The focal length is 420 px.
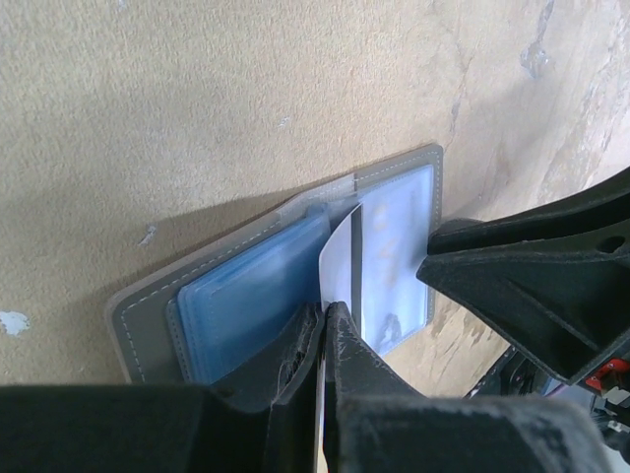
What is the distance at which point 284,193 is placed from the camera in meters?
0.15

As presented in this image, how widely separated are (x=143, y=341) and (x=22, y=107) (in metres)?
0.07

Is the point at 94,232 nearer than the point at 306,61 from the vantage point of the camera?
Yes

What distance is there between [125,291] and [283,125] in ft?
0.23

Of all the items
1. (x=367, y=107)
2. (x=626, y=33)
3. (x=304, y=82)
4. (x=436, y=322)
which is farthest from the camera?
(x=626, y=33)

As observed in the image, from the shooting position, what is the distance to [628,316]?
0.489 ft

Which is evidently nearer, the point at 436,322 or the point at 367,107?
the point at 367,107

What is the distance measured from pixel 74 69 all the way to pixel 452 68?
0.499ft

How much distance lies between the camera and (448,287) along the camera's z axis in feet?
0.62

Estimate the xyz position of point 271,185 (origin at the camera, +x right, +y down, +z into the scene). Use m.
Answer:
(-0.014, -0.017, 0.144)

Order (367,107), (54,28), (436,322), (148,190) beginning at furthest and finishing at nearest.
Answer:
(436,322) → (367,107) → (148,190) → (54,28)

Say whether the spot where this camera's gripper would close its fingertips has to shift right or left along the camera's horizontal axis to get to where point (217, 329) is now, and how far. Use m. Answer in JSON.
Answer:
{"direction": "left", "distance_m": 0.035}

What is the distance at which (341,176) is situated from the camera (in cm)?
16.4

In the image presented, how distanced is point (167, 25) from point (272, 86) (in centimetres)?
3.4

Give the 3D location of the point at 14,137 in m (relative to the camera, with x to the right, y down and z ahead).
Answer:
(-0.065, -0.021, 0.096)

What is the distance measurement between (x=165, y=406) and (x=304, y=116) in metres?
0.12

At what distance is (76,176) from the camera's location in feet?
0.35

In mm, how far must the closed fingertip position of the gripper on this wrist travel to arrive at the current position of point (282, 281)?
19

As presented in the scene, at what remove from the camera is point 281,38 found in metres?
0.13

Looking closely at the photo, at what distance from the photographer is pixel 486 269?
6.91 inches

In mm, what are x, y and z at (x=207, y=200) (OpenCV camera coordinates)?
(-32, -11, 130)

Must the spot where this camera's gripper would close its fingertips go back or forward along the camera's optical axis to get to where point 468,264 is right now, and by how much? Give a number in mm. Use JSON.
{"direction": "forward", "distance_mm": 30}

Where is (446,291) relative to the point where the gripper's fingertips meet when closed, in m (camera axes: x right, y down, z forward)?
(0.057, -0.001, 0.043)

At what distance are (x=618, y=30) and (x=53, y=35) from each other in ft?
1.26

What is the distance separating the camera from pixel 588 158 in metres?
0.35

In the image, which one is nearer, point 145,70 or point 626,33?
point 145,70

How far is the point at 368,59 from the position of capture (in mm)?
155
